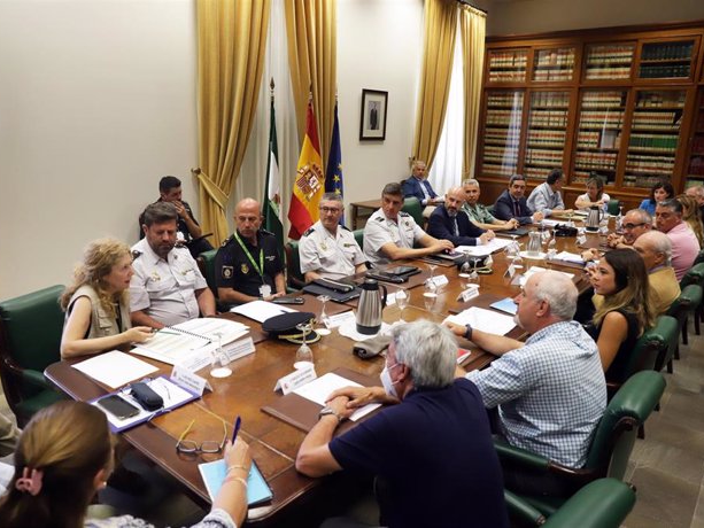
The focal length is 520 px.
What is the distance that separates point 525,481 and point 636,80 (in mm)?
7314

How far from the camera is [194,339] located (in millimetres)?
2141

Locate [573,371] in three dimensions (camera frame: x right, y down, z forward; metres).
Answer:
(0.73, 0.35, 1.73)

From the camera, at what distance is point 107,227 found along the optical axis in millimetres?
4082

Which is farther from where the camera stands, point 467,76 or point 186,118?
point 467,76

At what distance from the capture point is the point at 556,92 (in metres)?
8.09

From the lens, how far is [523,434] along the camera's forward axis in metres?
1.82

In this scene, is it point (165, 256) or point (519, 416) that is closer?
point (519, 416)

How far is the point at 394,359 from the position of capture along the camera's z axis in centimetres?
146

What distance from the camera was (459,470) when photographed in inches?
49.2

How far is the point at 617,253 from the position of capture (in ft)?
7.72

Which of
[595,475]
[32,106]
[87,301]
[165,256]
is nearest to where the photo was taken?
[595,475]

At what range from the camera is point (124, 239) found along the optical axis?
4.21 m

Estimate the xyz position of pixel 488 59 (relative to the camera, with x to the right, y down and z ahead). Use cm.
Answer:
(222, -333, 857)

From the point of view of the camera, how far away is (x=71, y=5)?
3.61 metres

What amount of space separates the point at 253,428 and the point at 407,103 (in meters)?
6.35

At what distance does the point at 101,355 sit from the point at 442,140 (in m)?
7.06

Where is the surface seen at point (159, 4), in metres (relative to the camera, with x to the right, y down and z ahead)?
(-1.52, -2.04, 4.09)

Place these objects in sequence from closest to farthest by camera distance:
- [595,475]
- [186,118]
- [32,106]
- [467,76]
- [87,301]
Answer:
[595,475] → [87,301] → [32,106] → [186,118] → [467,76]

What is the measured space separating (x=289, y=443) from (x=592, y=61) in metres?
8.06

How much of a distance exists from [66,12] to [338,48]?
3017 millimetres

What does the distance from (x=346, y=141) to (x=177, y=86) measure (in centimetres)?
244

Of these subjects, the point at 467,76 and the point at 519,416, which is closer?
the point at 519,416
